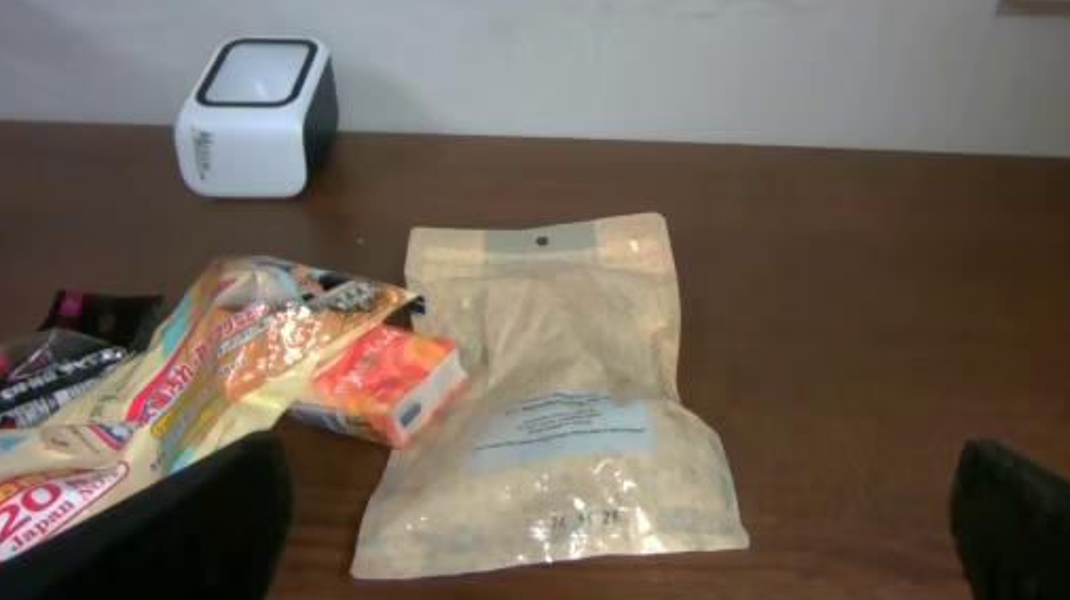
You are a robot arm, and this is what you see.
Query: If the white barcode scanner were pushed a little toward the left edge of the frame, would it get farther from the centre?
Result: yes
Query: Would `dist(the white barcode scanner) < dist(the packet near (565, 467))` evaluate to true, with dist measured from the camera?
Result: no
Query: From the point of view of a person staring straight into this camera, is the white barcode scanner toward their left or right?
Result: right
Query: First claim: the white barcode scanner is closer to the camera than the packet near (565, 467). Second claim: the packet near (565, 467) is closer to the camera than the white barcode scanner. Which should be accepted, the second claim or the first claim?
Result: the second claim
